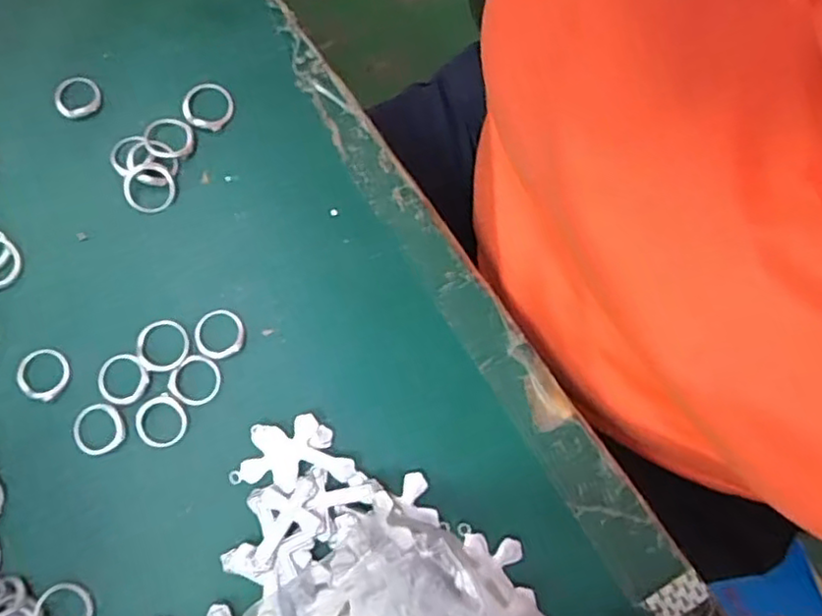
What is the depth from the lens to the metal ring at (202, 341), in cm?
28.4
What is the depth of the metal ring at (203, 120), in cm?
30.3
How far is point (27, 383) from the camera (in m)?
0.28
